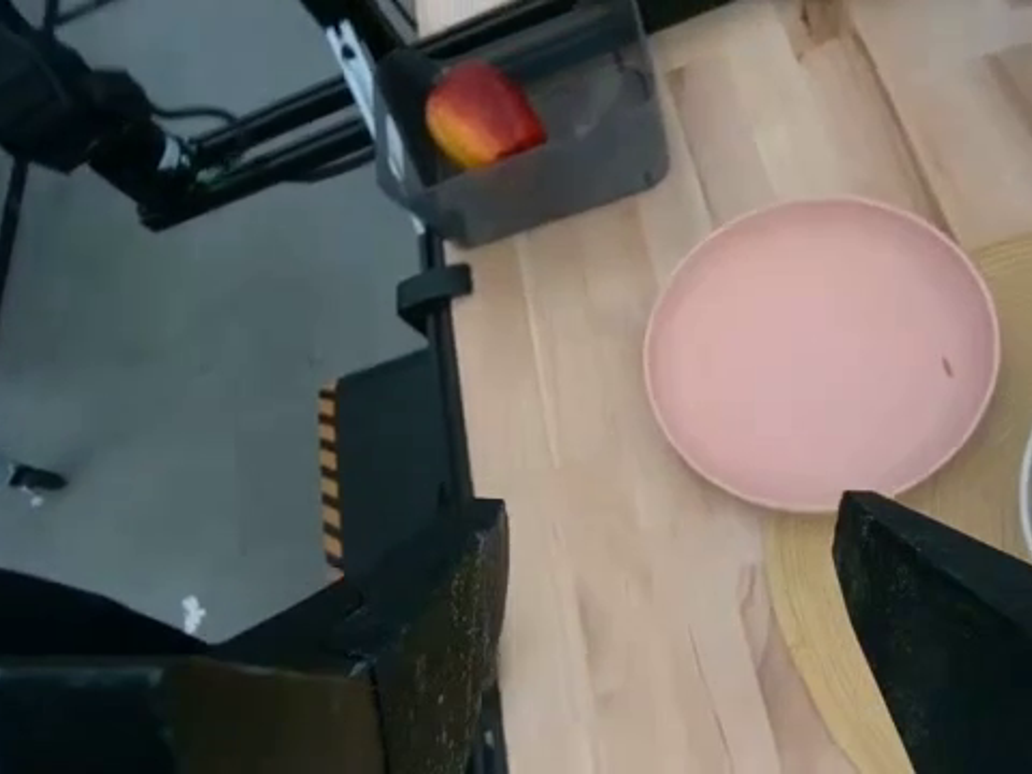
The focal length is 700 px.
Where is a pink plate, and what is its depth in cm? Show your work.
Position in the image: (822, 347)
Edges: (646, 355), (998, 355)
Size in the image = 998 - 646 = 352 px
Real size ≈ 19.9 cm
Depth = focal length * real size / size in the image = 700 * 19.9 / 352 = 39.6 cm
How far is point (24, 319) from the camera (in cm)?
206.1
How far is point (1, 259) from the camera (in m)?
2.18
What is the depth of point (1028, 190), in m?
0.42
